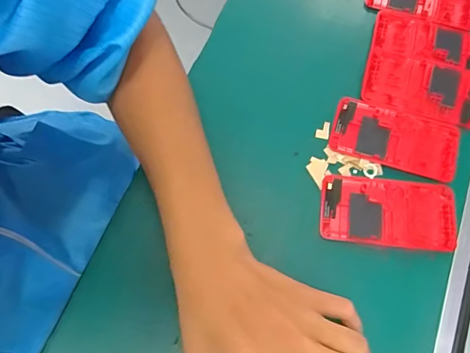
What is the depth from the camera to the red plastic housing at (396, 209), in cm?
37.5
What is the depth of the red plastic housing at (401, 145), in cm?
40.3
